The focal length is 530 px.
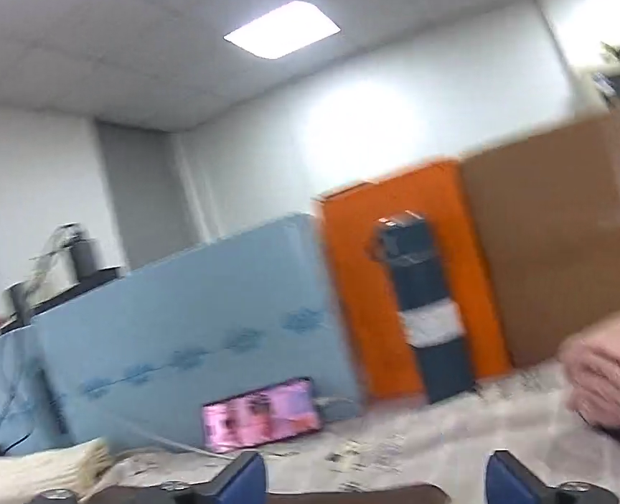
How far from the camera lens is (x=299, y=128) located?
4471 mm

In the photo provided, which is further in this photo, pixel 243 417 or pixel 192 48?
pixel 192 48

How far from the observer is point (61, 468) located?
2.128ft

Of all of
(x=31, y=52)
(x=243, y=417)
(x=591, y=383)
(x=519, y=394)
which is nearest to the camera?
(x=591, y=383)

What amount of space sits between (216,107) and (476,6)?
2.337 m

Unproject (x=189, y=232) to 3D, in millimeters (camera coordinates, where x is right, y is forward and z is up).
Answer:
(-1062, 4649, 190)

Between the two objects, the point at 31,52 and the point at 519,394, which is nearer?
the point at 519,394

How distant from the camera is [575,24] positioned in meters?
3.551

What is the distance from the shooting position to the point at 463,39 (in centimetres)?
394.5

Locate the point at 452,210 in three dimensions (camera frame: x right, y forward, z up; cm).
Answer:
(17.4, 64.7, 5.3)

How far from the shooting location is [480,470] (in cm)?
37.2

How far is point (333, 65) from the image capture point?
14.278ft

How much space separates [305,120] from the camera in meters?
4.454

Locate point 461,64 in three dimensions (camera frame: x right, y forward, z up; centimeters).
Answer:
(115.0, 396.0, 151.3)

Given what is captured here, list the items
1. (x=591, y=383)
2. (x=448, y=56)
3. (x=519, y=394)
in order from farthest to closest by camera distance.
(x=448, y=56), (x=519, y=394), (x=591, y=383)

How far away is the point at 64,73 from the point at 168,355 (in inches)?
118.59

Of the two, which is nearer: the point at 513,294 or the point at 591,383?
the point at 591,383

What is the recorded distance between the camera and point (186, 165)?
487.3 centimetres

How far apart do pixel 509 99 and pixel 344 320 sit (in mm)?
3670

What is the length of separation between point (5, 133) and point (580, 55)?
161.07 inches

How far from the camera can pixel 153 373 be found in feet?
2.423

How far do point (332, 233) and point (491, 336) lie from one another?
9.90 inches

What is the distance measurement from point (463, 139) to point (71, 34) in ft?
9.422
